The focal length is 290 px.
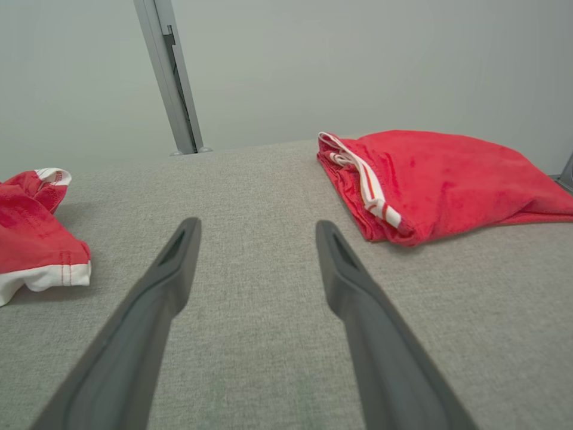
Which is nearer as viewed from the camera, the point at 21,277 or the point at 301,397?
the point at 301,397

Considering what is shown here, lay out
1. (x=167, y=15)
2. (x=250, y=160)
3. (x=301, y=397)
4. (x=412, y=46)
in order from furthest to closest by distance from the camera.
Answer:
(x=412, y=46)
(x=167, y=15)
(x=250, y=160)
(x=301, y=397)

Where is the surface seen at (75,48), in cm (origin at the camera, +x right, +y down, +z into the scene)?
(-41.6, -32.9, 53.2)

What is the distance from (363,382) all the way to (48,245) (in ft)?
0.75

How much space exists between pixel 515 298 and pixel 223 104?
1.984 ft

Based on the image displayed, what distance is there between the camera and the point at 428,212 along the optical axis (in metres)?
0.23

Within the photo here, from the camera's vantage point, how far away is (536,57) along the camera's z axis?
25.54 inches

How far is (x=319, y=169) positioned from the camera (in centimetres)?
33.5

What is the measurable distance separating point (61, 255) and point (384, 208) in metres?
0.23

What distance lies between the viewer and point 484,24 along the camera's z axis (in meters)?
0.60

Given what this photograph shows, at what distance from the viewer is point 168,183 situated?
0.33 meters

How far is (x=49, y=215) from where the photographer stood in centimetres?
22.6

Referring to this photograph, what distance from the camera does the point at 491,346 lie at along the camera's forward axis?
0.18 meters

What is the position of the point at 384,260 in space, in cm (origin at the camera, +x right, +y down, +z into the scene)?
(7.2, 3.3, 22.5)

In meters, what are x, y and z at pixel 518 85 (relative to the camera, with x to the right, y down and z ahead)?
(0.521, -0.292, 0.681)

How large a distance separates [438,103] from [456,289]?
0.62 metres

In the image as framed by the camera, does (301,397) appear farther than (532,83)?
No

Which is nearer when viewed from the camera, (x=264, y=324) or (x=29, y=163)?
(x=264, y=324)

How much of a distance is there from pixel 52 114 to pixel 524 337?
833 mm

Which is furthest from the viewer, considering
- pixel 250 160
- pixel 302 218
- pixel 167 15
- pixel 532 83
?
pixel 532 83

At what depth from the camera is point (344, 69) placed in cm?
62.5

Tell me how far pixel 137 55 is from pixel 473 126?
30.44 inches

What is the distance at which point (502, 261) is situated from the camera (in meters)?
0.22
